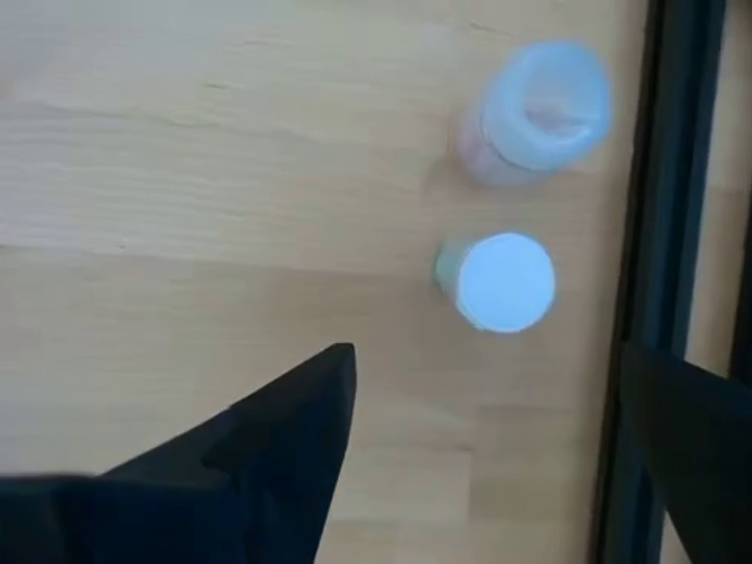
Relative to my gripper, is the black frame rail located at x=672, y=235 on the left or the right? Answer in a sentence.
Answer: Aligning the TCP with the black frame rail located at x=672, y=235 requires a shift to the right.
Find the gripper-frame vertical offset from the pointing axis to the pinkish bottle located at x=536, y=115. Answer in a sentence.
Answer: The gripper's vertical error to the pinkish bottle located at x=536, y=115, expressed in its own frame, is 0.050 metres up.
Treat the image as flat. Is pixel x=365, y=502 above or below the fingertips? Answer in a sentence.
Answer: In the image, pixel x=365, y=502 is below the fingertips.
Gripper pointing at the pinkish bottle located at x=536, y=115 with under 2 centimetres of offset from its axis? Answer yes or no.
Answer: No.
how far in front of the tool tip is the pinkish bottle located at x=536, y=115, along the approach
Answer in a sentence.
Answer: Counting only the direction the gripper points, the pinkish bottle located at x=536, y=115 is ahead of the jaw tips by 0.042 metres.
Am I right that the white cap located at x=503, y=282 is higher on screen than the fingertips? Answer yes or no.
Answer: Yes.
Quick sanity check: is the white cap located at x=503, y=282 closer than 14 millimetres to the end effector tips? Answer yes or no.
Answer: No.
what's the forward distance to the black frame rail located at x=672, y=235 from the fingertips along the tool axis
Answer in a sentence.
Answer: The forward distance from the fingertips along the gripper's pointing direction to the black frame rail located at x=672, y=235 is 0.082 metres.
